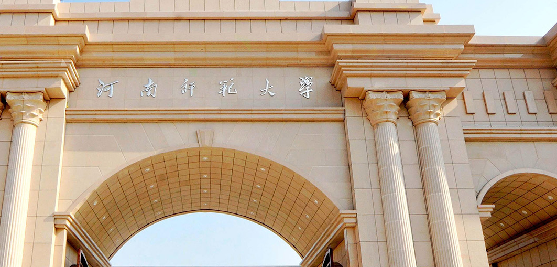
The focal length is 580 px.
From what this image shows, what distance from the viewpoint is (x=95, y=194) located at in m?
12.7

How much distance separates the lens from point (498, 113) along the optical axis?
48.1 ft

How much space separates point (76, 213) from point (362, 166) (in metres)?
6.42

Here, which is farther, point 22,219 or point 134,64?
point 134,64

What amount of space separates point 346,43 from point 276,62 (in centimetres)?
170

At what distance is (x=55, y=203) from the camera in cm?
1197

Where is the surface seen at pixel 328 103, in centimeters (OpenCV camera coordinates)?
(110, -71, 1407)

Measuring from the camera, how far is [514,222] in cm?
1637

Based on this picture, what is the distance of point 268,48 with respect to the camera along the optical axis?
1417 cm

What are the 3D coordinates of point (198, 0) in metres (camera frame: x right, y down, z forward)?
(-2.14, -3.45, 15.09)

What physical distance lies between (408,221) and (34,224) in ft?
25.7

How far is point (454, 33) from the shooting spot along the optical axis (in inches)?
548

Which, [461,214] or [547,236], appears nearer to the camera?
[461,214]

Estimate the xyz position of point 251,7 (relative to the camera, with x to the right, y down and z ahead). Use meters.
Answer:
(-0.78, -3.23, 15.10)

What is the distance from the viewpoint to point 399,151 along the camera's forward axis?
13263 millimetres

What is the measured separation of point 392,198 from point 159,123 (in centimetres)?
545

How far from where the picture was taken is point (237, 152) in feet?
43.7

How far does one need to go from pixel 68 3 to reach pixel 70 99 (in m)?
2.89

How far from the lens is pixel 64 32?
12.7 metres

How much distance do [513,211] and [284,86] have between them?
6.90 meters
